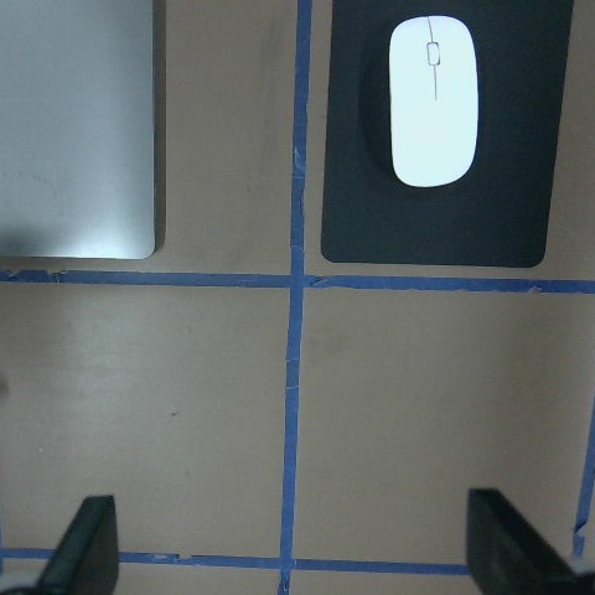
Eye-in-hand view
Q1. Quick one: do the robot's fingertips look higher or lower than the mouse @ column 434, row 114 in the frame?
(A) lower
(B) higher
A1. A

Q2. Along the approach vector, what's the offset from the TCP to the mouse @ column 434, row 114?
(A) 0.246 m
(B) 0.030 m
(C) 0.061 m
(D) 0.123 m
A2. A

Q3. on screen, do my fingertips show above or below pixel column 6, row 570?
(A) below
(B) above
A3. B

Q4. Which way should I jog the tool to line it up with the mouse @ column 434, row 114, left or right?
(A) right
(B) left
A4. A

